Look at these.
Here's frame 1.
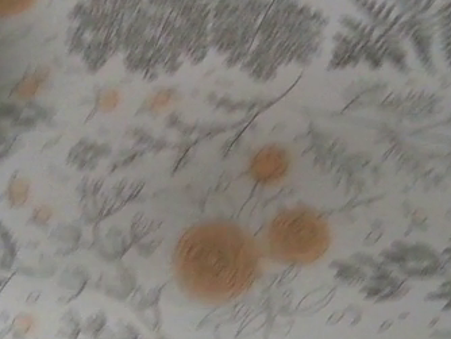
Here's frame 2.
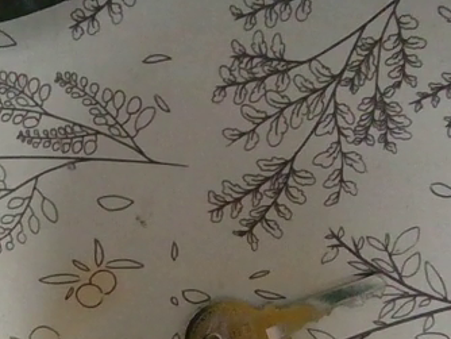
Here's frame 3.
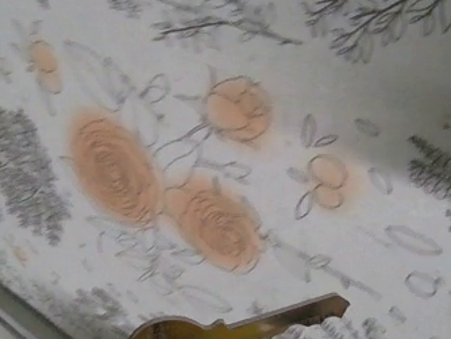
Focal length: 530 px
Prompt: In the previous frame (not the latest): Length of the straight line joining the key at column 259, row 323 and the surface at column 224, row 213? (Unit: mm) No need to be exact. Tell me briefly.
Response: Approximately 22 mm.

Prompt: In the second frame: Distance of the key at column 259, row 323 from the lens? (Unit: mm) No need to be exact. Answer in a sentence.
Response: The key at column 259, row 323 sits about 101 mm away.

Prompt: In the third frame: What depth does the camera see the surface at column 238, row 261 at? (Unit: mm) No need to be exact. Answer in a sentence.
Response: The surface at column 238, row 261 sits about 154 mm away.

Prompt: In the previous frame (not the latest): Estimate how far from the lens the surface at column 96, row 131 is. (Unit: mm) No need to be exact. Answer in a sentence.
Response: I'd say 96 mm.

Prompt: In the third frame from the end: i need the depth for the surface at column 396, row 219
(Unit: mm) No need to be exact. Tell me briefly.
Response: 259 mm from the camera.

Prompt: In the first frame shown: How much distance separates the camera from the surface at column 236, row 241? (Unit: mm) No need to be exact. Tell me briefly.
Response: 255 mm, roughly.

